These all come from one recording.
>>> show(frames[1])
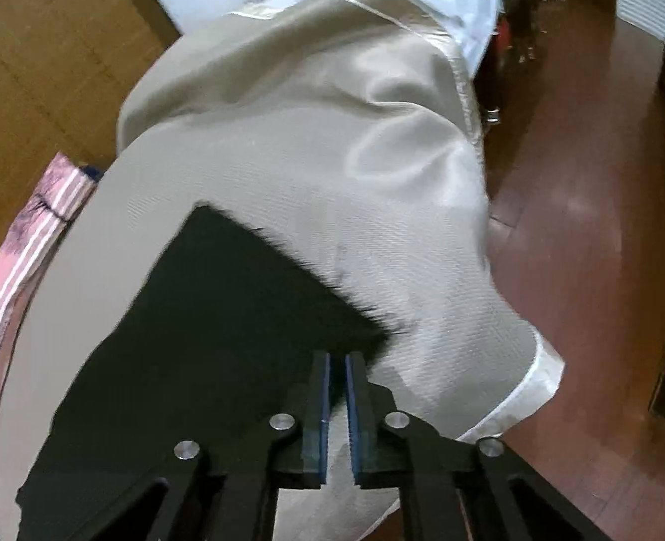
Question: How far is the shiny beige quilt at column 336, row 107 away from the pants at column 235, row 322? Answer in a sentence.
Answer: The actual distance between the shiny beige quilt at column 336, row 107 and the pants at column 235, row 322 is close to 32.2 cm.

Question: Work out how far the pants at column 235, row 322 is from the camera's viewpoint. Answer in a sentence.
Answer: The distance from the camera to the pants at column 235, row 322 comes out to 17.4 cm.

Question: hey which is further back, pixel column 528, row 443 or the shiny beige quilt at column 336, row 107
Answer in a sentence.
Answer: Comparing the shiny beige quilt at column 336, row 107 and pixel column 528, row 443, the more distant object is pixel column 528, row 443.

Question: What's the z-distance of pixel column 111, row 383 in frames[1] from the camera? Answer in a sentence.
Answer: In camera coordinates, pixel column 111, row 383 in frames[1] has a depth of 15.4 cm.

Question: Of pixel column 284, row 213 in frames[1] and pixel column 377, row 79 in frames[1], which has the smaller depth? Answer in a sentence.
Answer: Comparing pixel column 284, row 213 in frames[1] and pixel column 377, row 79 in frames[1], the smaller distance from the camera belongs to pixel column 284, row 213 in frames[1].

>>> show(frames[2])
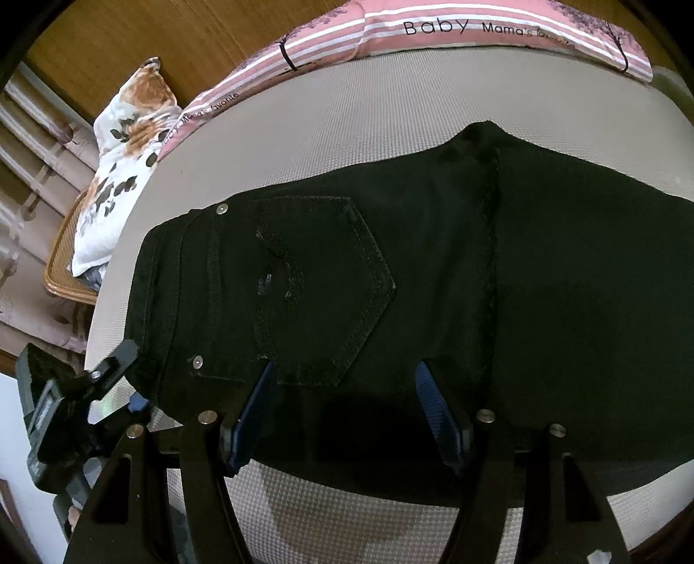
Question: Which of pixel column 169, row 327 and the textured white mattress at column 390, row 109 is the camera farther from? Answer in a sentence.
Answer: Between pixel column 169, row 327 and the textured white mattress at column 390, row 109, the object deeper in the scene is the textured white mattress at column 390, row 109.

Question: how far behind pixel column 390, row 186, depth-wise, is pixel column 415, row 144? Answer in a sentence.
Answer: The extra depth of pixel column 415, row 144 over pixel column 390, row 186 is 2.9 cm.

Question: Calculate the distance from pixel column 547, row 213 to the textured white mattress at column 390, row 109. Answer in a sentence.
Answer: The vector from pixel column 547, row 213 to the textured white mattress at column 390, row 109 has a length of 18.5 cm.

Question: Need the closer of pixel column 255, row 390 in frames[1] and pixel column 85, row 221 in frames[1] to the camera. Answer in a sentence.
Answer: For pixel column 255, row 390 in frames[1] versus pixel column 85, row 221 in frames[1], closer to the camera is pixel column 255, row 390 in frames[1].

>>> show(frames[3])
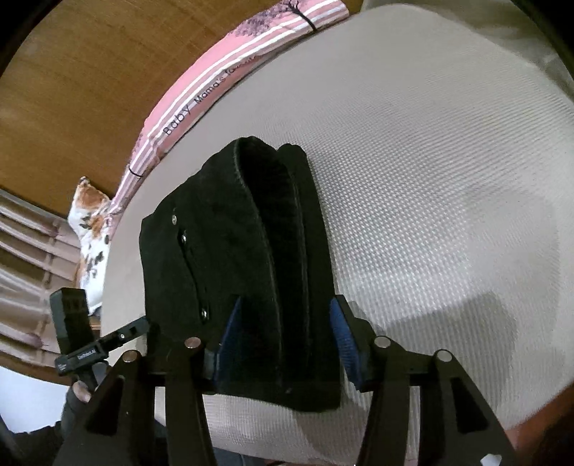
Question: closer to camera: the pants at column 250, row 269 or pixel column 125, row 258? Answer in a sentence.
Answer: Of the pants at column 250, row 269 and pixel column 125, row 258, the lower depth value goes to the pants at column 250, row 269.

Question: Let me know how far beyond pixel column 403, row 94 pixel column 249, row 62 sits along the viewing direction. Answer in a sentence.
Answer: Pixel column 249, row 62 is farther from the camera than pixel column 403, row 94 by 17.6 cm.

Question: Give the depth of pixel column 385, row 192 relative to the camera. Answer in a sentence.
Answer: From the lens, pixel column 385, row 192 is about 13.8 cm away.

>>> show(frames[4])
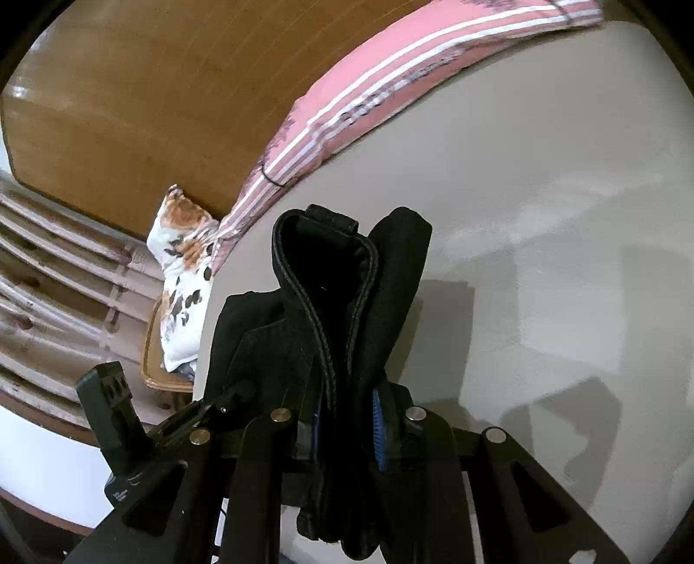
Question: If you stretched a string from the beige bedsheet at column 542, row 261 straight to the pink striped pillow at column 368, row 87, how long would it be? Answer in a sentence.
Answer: Taking depth into account, the beige bedsheet at column 542, row 261 and the pink striped pillow at column 368, row 87 are 31.3 cm apart.

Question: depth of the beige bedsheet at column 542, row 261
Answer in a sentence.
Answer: The distance from the camera to the beige bedsheet at column 542, row 261 comes out to 14.6 cm.

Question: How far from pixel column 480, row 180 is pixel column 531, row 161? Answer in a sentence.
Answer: The direct distance between pixel column 531, row 161 and pixel column 480, row 180 works out to 5.4 cm.

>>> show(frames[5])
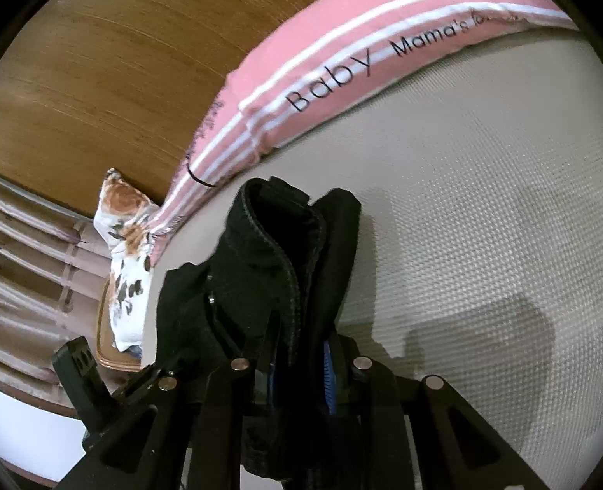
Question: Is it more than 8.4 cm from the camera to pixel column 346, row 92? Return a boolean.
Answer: True

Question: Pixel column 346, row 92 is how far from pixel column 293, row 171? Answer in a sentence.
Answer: The straight-line distance between pixel column 293, row 171 and pixel column 346, row 92 is 9.9 cm.

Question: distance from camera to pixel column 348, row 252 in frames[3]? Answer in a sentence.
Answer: Pixel column 348, row 252 in frames[3] lies at roughly 14.1 cm from the camera.

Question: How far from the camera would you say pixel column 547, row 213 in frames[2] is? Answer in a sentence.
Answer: Pixel column 547, row 213 in frames[2] lies at roughly 12.3 cm from the camera.

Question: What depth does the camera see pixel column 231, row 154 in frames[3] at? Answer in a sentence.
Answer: From the lens, pixel column 231, row 154 in frames[3] is about 12.9 cm away.

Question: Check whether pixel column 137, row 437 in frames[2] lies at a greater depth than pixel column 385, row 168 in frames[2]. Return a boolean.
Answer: False

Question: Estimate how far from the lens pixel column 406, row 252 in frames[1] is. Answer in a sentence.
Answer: The estimated depth of pixel column 406, row 252 in frames[1] from the camera is 17.1 cm.

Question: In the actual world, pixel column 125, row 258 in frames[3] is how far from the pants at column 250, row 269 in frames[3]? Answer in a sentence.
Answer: Measured in 3D, the distance from pixel column 125, row 258 in frames[3] to the pants at column 250, row 269 in frames[3] is 52.6 cm.

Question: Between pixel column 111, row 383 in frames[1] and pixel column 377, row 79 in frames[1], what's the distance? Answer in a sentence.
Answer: Pixel column 111, row 383 in frames[1] and pixel column 377, row 79 in frames[1] are 43.4 cm apart.

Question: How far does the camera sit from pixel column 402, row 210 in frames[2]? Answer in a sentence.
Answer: The z-distance from the camera to pixel column 402, row 210 in frames[2] is 15.6 cm.

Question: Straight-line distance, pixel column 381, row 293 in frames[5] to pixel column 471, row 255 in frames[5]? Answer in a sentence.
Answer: A string stretched from pixel column 381, row 293 in frames[5] to pixel column 471, row 255 in frames[5] would measure 6.0 cm.

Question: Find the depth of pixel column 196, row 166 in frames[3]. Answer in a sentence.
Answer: Pixel column 196, row 166 in frames[3] has a depth from the camera of 33.0 cm.

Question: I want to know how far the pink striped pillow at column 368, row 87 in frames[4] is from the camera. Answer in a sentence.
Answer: In camera coordinates, the pink striped pillow at column 368, row 87 in frames[4] has a depth of 28.5 cm.

